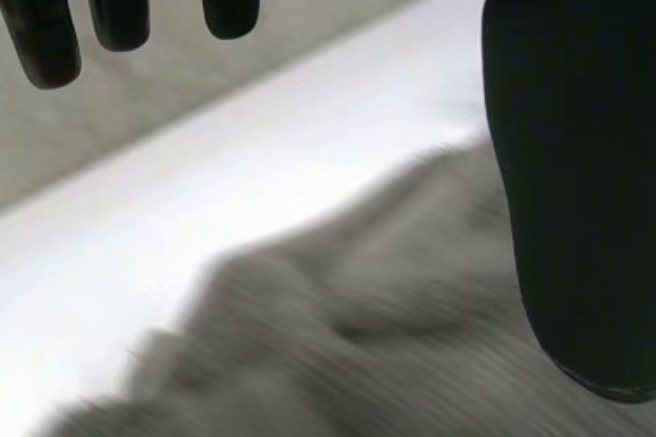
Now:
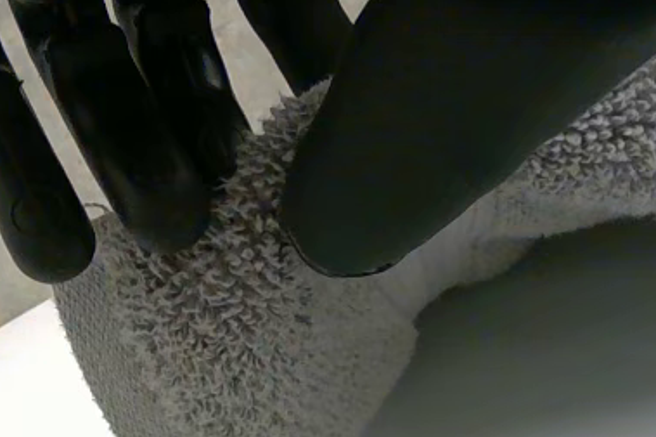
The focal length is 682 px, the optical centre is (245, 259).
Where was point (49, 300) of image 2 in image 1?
out of view
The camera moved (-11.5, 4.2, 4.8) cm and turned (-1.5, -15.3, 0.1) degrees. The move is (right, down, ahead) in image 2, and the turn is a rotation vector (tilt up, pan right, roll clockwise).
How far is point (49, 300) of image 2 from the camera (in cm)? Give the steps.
Same point in image 1: out of view, so can't triangulate
Depth by eye ≈ 66.4 cm
